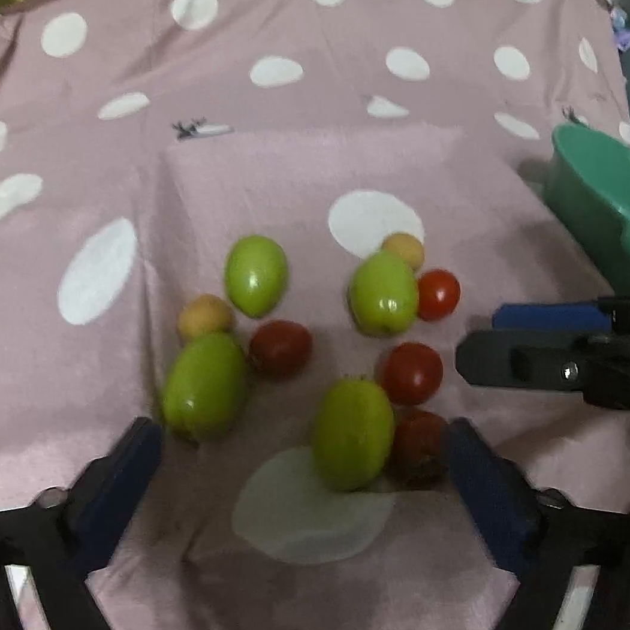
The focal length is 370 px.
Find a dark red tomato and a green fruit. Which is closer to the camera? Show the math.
Dark red tomato: pixel (440, 293), depth ~ 18.9 cm
Green fruit: pixel (353, 431), depth ~ 13.5 cm
Compare the depths: 13.5 < 18.9
Closer to the camera: green fruit
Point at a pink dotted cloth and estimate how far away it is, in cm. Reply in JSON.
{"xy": [367, 101], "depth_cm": 36.4}
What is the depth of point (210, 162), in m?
0.254
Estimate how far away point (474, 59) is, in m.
0.441
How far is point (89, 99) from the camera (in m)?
0.370
